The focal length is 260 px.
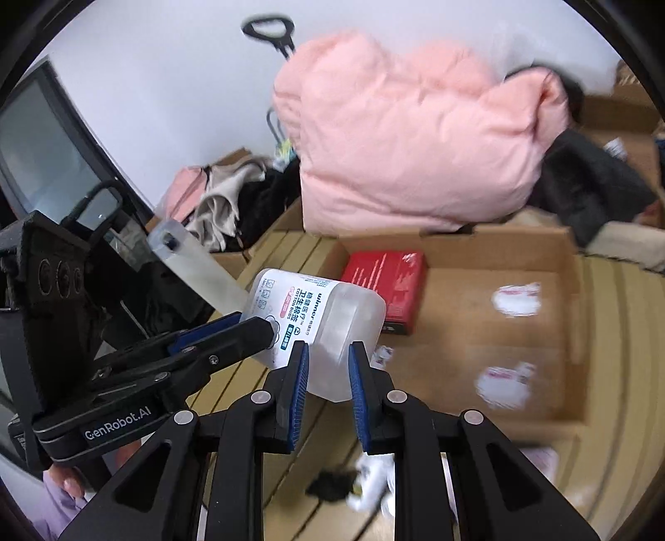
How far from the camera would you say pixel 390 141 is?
0.893ft

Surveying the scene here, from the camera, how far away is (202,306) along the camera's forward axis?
0.725 metres

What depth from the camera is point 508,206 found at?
0.845 ft

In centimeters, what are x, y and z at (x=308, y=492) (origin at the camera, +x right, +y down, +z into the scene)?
(-2.1, 22.1, 20.2)

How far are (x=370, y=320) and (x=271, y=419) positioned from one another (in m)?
0.066

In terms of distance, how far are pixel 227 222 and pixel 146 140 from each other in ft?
3.861

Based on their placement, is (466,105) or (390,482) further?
(466,105)

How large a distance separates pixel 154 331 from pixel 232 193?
0.515 m

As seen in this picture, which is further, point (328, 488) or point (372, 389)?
point (328, 488)

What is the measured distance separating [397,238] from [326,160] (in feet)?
0.488

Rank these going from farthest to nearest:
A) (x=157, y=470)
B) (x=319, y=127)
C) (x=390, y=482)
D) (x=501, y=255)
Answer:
(x=319, y=127)
(x=501, y=255)
(x=390, y=482)
(x=157, y=470)

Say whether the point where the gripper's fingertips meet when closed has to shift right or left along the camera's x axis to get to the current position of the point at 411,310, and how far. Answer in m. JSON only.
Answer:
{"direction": "right", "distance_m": 0.091}

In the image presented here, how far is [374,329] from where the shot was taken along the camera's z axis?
0.120 m

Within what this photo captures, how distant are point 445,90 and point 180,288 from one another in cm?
85.4

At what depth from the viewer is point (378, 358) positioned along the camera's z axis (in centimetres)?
28.1

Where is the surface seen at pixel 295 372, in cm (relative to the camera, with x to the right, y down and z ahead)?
(-1.2, 3.3, 9.0)

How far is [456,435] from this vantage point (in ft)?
0.194

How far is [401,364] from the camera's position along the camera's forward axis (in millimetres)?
263

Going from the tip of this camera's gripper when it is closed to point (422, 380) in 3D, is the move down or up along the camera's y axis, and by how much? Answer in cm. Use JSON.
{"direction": "down", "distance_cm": 6.5}

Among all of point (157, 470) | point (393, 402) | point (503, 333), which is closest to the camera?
point (157, 470)

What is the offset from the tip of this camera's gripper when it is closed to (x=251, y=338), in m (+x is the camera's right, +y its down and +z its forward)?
(-0.043, -0.006, 0.003)

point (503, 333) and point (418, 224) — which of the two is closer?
point (503, 333)

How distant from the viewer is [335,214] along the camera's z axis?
1.250 ft

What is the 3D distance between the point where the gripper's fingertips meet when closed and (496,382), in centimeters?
18.9

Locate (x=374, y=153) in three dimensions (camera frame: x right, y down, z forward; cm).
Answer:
(5.8, -16.1, 28.9)

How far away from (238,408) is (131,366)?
112 mm

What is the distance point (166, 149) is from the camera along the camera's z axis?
46.66 inches
